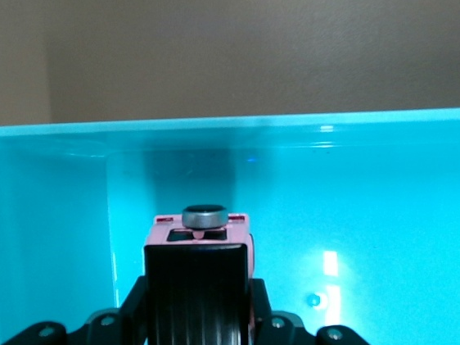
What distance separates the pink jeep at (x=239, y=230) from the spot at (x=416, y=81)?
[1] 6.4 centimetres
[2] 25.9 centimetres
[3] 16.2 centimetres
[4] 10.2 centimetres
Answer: [3] 16.2 centimetres
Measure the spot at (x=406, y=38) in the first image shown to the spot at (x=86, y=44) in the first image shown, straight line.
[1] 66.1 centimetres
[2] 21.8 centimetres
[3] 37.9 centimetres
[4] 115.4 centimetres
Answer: [2] 21.8 centimetres
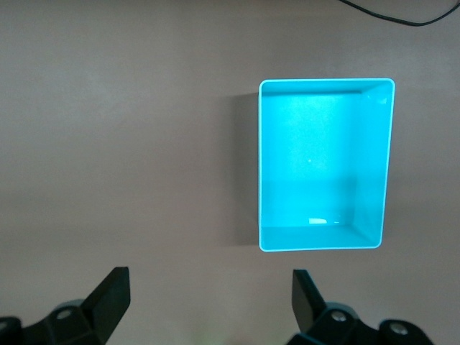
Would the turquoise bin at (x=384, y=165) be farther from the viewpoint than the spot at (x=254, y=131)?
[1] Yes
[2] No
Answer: [2] No
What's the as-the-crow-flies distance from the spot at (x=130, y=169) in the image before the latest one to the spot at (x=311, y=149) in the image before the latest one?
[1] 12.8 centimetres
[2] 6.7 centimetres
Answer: [1] 12.8 centimetres
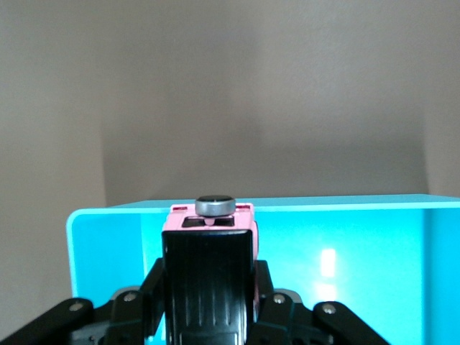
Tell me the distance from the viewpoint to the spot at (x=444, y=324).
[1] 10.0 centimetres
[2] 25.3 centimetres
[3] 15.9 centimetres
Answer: [2] 25.3 centimetres
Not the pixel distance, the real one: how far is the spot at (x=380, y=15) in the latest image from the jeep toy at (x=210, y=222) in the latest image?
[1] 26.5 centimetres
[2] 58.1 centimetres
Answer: [1] 26.5 centimetres
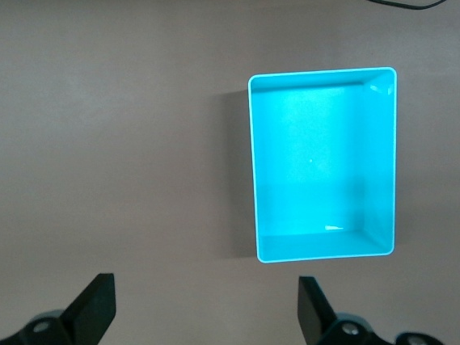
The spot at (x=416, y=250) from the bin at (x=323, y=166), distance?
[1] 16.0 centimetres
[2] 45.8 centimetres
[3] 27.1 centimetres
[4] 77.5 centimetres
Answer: [3] 27.1 centimetres
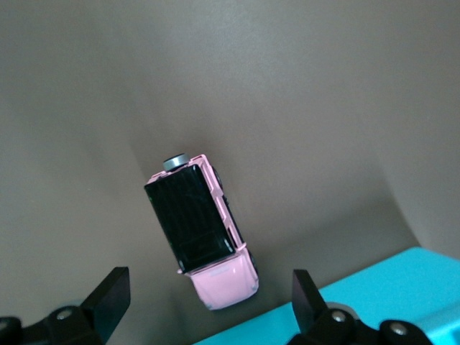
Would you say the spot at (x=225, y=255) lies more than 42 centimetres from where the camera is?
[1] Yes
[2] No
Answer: [2] No
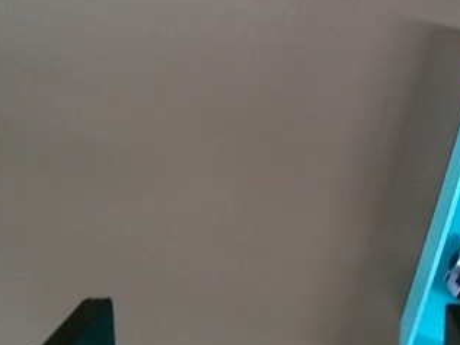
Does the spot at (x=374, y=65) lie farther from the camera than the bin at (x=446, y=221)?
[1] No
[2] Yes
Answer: [2] Yes
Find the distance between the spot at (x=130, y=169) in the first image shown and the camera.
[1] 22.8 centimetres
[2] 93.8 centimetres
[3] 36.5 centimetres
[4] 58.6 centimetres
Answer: [1] 22.8 centimetres
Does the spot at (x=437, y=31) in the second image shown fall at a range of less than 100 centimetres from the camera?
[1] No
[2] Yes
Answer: [2] Yes
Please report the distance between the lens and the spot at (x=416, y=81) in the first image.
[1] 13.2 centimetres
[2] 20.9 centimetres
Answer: [2] 20.9 centimetres
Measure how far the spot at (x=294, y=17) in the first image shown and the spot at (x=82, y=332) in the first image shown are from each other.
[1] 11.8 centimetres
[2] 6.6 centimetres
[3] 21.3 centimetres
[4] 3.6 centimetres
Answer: [3] 21.3 centimetres
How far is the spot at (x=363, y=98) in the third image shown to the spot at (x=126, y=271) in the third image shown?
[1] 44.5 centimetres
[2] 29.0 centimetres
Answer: [2] 29.0 centimetres
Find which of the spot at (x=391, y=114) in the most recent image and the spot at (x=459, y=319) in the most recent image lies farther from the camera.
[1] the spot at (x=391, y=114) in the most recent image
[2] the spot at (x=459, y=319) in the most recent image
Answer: [1] the spot at (x=391, y=114) in the most recent image
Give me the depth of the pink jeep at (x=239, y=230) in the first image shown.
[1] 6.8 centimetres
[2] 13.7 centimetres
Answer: [2] 13.7 centimetres
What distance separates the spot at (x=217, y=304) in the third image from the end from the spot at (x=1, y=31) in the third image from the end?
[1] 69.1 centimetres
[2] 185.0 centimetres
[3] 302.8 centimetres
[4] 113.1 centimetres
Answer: [1] 69.1 centimetres
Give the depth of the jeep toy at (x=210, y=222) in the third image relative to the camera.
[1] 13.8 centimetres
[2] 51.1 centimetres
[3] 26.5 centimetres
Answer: [1] 13.8 centimetres
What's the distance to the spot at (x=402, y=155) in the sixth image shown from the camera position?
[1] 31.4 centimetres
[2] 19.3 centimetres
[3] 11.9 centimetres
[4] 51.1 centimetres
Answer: [4] 51.1 centimetres
